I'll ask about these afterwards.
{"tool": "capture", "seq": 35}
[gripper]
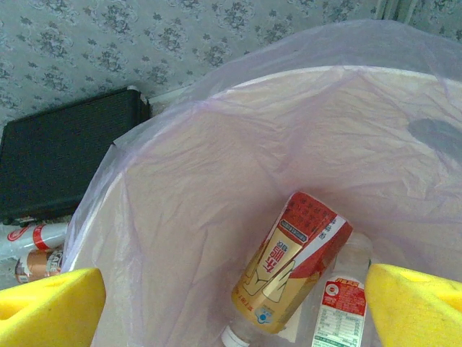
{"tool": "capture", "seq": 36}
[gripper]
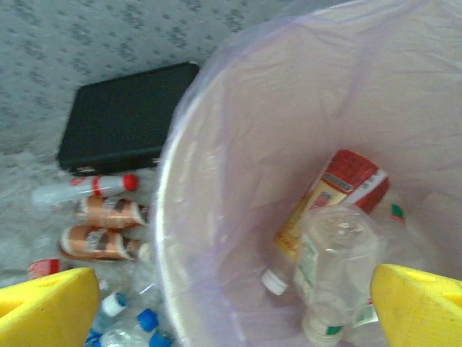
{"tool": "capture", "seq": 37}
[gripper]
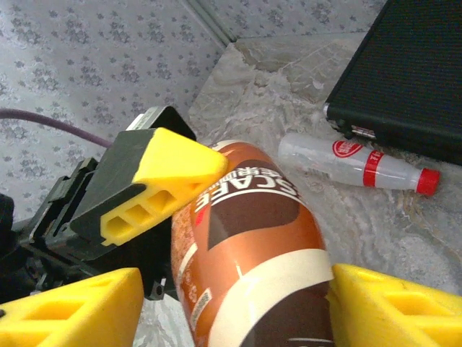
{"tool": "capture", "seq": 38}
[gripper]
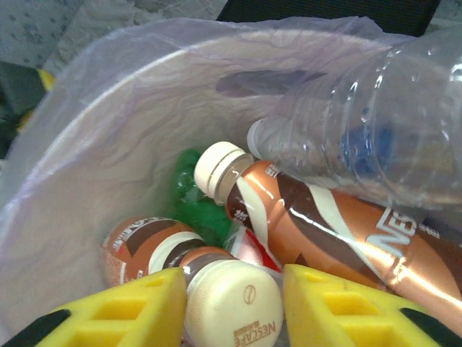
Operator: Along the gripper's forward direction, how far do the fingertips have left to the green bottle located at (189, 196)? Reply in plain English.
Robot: Roughly 0.113 metres ahead of the tips.
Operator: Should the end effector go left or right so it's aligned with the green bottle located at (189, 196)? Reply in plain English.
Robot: The answer is left.
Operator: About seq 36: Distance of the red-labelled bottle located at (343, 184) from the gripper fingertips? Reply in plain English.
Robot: Looks like 0.247 metres.
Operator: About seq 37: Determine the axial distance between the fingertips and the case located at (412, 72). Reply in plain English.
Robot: 0.290 metres ahead.
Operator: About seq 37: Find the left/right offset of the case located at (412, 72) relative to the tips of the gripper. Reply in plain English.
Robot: Probably 0.220 metres right.
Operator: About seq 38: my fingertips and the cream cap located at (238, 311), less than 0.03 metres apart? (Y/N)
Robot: Y
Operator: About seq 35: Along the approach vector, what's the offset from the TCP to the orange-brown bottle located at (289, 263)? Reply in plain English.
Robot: 0.145 metres.
